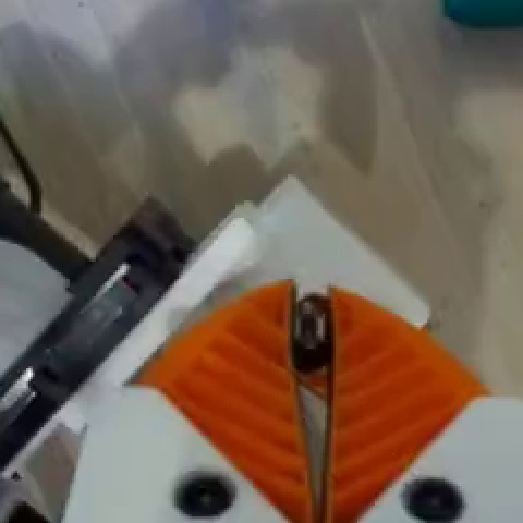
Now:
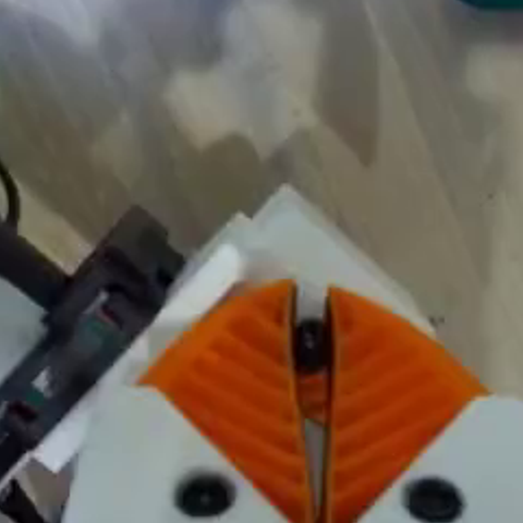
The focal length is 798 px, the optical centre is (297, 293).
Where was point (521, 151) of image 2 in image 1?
[510, 162]
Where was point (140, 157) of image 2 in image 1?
[150, 168]
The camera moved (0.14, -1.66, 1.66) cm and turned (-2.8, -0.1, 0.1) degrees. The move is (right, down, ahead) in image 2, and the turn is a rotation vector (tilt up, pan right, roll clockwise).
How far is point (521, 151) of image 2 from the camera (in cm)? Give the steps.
In image 1: (510, 162)
Lens distortion: small
Corrected for the turn = (510, 162) rotated by (2.8, 0.1, -0.1) degrees = (513, 121)
Disparity in y = 121 − 151 = -30 px
Pixels from centre = 121 − 293 = -172 px
Depth = (focal length × move down − pixels from centre × move ahead) / disparity = (798 × (-1.66) − (-172) × 1.66) / (-30) = (-1324.68 − (-285.52)) / (-30) = -1039.16 / (-30) = 34.6 cm
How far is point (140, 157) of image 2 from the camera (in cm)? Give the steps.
In image 1: (150, 168)
Lens distortion: small
Corrected for the turn = (150, 168) rotated by (2.8, 0.1, -0.1) degrees = (150, 128)
Disparity in y = 128 − 157 = -29 px
Pixels from centre = 128 − 293 = -165 px
Depth = (focal length × move down − pixels from centre × move ahead) / disparity = (798 × (-1.66) − (-165) × 1.66) / (-29) = (-1324.68 − (-273.9)) / (-29) = -1050.78 / (-29) = 36.2 cm
